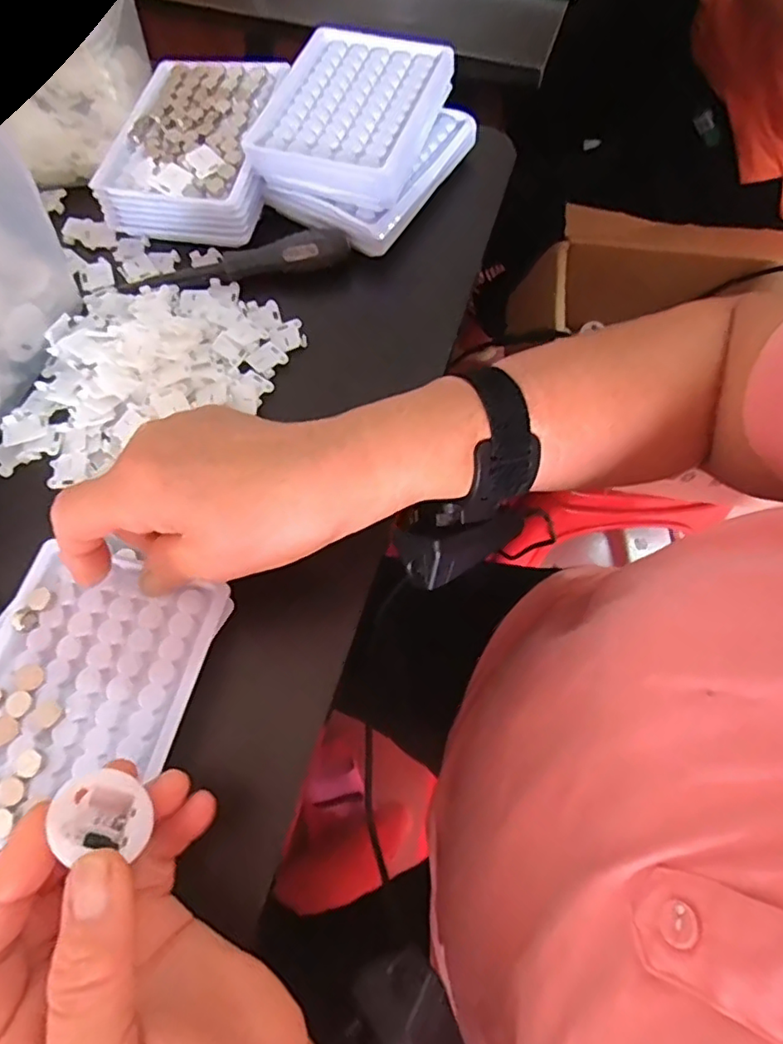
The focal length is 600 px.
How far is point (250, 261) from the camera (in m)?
0.37
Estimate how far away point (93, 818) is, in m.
0.20
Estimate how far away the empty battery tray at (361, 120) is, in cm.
39.1
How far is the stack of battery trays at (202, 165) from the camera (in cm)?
40.3
